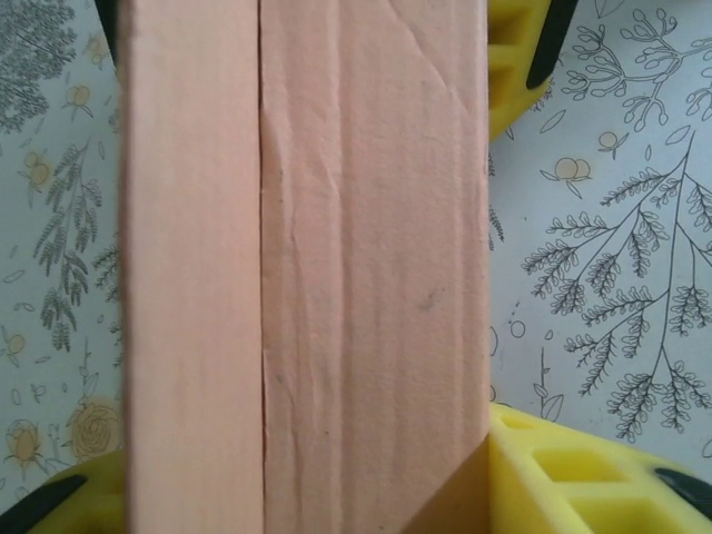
1. What distance separates the surface at (343, 273) from the camera? A rough figure will do.
approx. 0.07 m
2. what depth is the surface at (408, 43) at
A rough figure will do.
approx. 0.07 m
3. Need depth of the surface at (209, 106) from the camera. A rough figure will do.
approx. 0.06 m
4. Is the surface at (344, 305) more remote from the camera than the surface at (662, 220)?
nope
5. How far back from the lens is the surface at (89, 310)? A rough figure will do.
approx. 0.21 m
6. the camera and the surface at (27, 148) more than 0.1 m apart?
yep
7. Distance from the surface at (27, 148) to the surface at (89, 310)? A rough figure will do.
approx. 0.10 m
